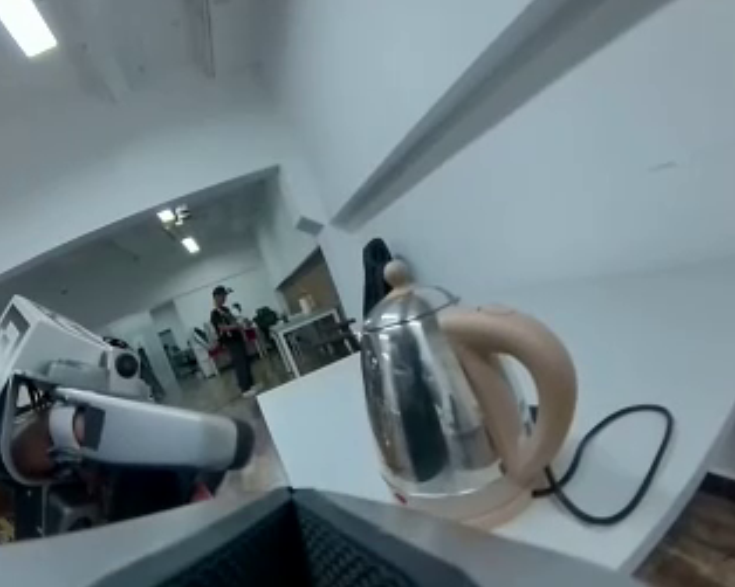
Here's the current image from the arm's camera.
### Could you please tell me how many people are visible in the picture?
There is one person visible, standing in the background.

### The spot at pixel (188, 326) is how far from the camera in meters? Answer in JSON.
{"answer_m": 3.99}

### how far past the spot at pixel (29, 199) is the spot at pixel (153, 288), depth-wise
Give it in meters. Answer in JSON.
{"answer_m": 2.11}

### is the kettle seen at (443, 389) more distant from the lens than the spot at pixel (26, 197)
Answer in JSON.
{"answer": false}

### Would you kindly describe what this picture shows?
The picture shows a shiny metal kettle with a beige handle and a black cord on a white surface, with white and grey robotic-looking equipment to the left and a person in dark clothing standing in a room with tables in the background.

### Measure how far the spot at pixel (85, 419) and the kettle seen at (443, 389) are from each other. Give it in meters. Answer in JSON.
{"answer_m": 0.22}

